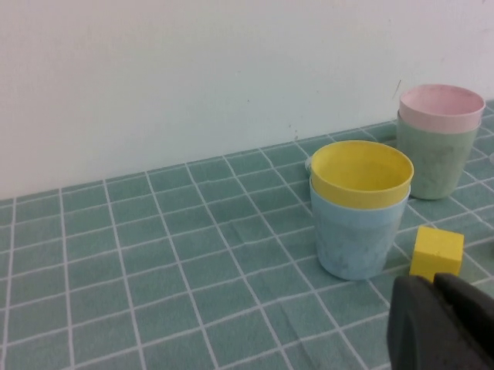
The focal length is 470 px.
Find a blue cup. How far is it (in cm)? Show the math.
Position in the image: (353, 238)
Opposite edges: (315, 228), (395, 236)
Size in pixels = √((395 - 315)² + (236 - 228)²) = 80 px
Actual size ≈ 6.4 cm
Distance = focal length · actual size / size in pixels = 470 · 6.4 / 80 = 37.6 cm
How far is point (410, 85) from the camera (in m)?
0.661
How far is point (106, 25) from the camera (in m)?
0.484
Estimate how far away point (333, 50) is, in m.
0.589
